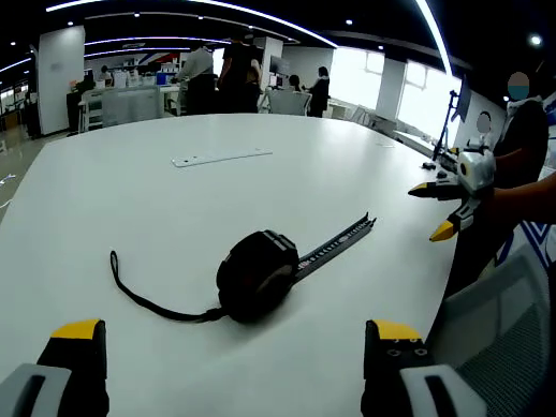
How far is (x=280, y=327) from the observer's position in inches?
8.41

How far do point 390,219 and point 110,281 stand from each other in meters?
0.527

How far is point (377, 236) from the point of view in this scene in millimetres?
399

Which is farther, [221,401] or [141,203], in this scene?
[141,203]

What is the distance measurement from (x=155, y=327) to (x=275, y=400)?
0.447ft

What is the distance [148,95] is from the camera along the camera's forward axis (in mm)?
1279

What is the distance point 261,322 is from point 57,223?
36.5 centimetres

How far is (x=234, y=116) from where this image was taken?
1.110m

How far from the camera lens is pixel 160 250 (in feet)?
0.870

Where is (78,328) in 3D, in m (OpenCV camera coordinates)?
(-0.093, 0.057, 0.064)

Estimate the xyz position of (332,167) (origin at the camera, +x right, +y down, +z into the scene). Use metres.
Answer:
(0.165, -0.123, 0.665)

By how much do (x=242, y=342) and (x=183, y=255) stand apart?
0.138m

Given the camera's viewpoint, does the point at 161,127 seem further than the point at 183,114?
No

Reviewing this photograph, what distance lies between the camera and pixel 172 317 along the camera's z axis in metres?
0.189

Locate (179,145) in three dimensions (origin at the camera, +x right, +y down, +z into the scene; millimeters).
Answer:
(-287, -193, 611)

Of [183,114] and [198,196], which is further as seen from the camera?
[183,114]

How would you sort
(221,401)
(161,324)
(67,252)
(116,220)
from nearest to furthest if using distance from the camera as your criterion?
(221,401) → (161,324) → (67,252) → (116,220)

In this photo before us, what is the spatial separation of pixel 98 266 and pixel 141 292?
7.7cm

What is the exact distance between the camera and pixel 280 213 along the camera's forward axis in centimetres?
39.4

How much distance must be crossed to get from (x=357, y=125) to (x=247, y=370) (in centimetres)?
207.0

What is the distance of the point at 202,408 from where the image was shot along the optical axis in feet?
0.406

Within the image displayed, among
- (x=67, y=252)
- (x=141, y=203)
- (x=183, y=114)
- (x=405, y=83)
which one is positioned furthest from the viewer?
(x=405, y=83)

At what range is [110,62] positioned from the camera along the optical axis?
164.59 inches
